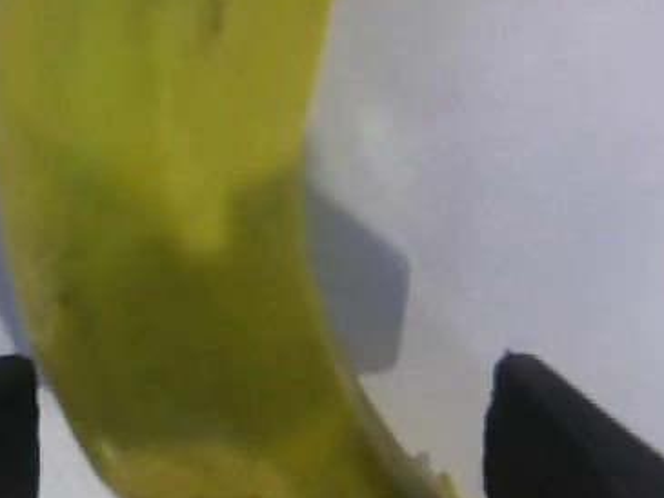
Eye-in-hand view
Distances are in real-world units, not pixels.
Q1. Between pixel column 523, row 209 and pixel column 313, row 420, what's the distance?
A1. 2.0 inches.

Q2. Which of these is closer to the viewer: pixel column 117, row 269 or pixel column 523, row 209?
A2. Pixel column 117, row 269.

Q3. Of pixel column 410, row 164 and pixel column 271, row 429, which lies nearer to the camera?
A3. Pixel column 271, row 429.

